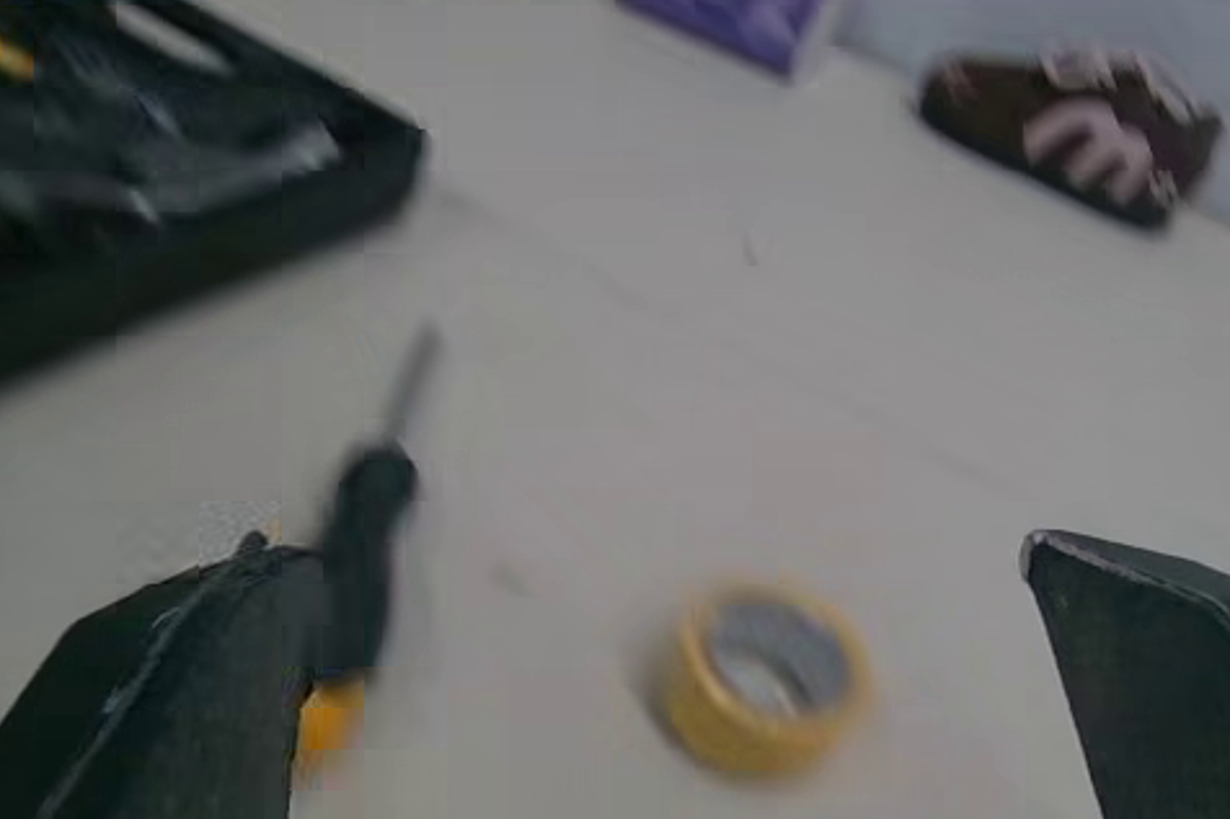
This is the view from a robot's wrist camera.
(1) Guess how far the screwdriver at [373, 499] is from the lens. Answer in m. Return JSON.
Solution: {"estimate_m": 0.215}
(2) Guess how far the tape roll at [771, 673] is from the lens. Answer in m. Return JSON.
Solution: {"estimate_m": 0.212}
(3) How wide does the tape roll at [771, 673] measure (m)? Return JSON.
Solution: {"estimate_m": 0.039}
